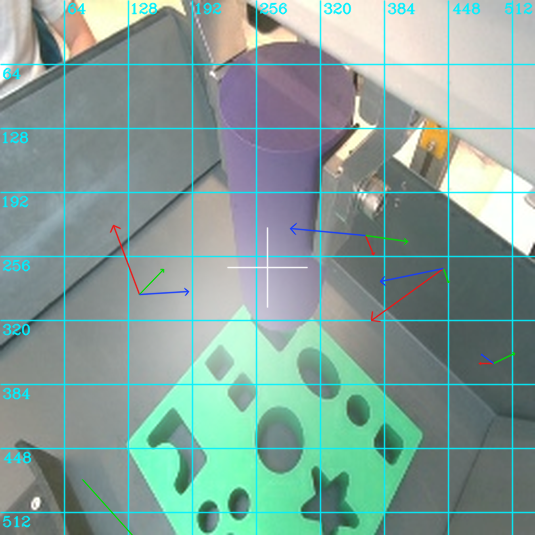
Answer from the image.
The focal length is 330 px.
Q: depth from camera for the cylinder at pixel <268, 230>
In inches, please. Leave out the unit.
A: 5.2
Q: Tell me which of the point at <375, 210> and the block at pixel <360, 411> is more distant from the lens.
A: block at pixel <360, 411>
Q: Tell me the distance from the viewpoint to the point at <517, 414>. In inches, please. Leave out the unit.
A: 15.1
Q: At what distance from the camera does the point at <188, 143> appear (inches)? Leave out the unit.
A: 22.8
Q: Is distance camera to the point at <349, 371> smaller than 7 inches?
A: Nope
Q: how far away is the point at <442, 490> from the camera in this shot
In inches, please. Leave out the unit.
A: 14.6
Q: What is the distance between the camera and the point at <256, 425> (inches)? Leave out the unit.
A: 14.1
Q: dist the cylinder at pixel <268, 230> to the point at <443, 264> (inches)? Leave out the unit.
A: 12.6
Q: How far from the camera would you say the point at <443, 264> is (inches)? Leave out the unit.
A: 14.8
